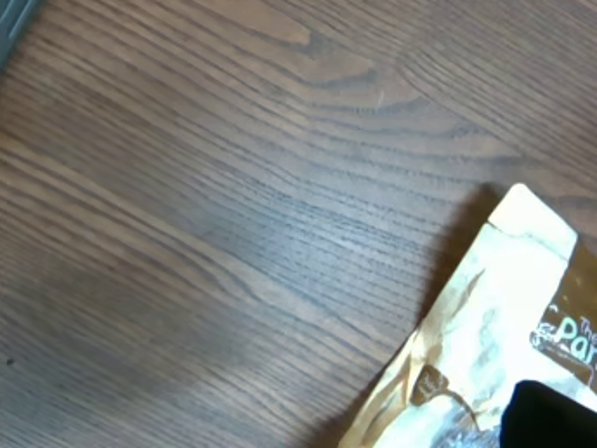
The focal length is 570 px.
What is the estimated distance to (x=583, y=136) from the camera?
0.326 meters

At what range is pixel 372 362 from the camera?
0.301m

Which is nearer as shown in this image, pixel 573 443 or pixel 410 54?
pixel 573 443

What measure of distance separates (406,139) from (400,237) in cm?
5.1

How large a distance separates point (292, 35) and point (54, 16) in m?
0.121

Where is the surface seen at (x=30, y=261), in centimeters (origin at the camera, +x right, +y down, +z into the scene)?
(-13.2, 1.9, 26.5)

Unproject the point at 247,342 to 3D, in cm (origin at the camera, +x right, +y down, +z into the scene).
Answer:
(-2.7, 6.0, 28.7)

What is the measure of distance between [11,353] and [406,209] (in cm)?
21.3

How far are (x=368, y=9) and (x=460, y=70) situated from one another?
59 millimetres

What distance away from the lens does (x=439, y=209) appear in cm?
30.8

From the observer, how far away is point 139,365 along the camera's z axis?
0.906 ft

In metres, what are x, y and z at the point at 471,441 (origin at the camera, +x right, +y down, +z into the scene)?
(0.084, 0.107, 0.292)

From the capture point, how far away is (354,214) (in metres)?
0.299

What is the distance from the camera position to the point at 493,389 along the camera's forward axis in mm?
285

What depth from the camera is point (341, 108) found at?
0.976 ft

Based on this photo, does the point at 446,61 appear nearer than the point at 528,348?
No

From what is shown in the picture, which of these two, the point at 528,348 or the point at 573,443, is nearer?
the point at 573,443

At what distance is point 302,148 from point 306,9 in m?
0.073

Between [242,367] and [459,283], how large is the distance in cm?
11.5

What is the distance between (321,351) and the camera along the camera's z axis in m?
0.295

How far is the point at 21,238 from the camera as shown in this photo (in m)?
0.264

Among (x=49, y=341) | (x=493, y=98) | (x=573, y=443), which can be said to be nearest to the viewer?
(x=573, y=443)

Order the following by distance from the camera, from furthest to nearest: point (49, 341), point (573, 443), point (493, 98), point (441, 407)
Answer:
point (493, 98) > point (441, 407) > point (49, 341) > point (573, 443)
